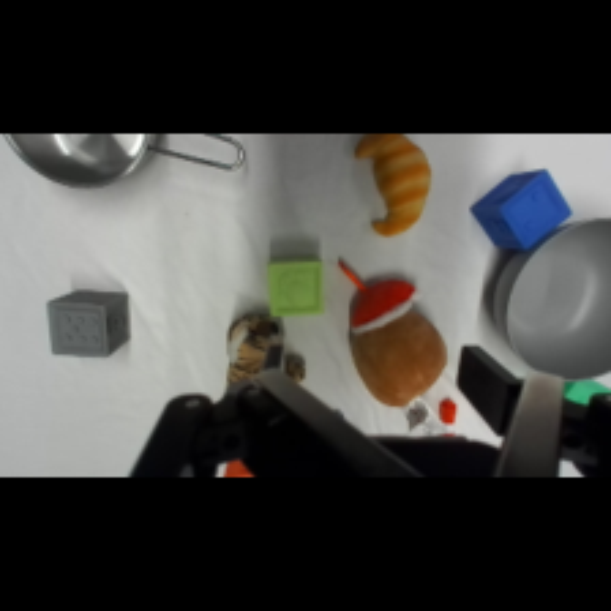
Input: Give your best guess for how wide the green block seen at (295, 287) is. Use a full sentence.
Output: The true width of the green block seen at (295, 287) is 5.6 cm.
